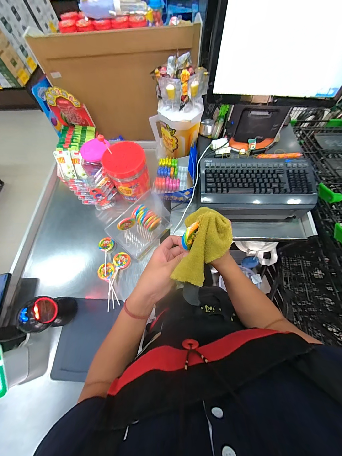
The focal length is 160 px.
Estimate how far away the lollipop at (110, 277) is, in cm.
58.5
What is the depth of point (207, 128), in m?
0.672
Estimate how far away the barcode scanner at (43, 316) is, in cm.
50.6
